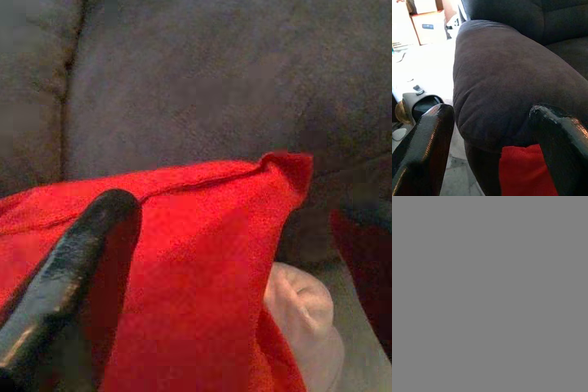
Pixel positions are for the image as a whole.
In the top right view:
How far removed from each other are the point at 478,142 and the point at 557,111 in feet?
0.574

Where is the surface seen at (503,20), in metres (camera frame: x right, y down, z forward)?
(0.051, -0.299, 0.678)

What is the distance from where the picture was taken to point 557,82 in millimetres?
265

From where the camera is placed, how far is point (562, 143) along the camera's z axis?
7.1 cm

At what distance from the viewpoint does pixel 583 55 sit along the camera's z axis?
0.571m

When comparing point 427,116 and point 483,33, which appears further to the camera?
point 483,33

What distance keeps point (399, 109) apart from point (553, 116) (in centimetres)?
105.4

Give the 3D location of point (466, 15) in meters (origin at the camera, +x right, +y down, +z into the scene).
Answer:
(-0.098, -0.344, 0.720)

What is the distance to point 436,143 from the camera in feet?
0.212

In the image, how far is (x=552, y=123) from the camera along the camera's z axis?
79 mm

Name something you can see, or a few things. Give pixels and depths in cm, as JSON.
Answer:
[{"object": "red cloth", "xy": [527, 176], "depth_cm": 20.1}]

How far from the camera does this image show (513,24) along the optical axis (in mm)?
684

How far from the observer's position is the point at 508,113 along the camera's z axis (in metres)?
0.235

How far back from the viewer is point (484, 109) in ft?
0.794

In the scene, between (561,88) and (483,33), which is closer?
(561,88)

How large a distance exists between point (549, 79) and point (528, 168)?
5.34 inches

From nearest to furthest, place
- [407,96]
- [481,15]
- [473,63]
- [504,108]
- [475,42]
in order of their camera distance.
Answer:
[504,108] < [473,63] < [475,42] < [481,15] < [407,96]

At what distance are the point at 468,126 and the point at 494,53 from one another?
15.9 centimetres
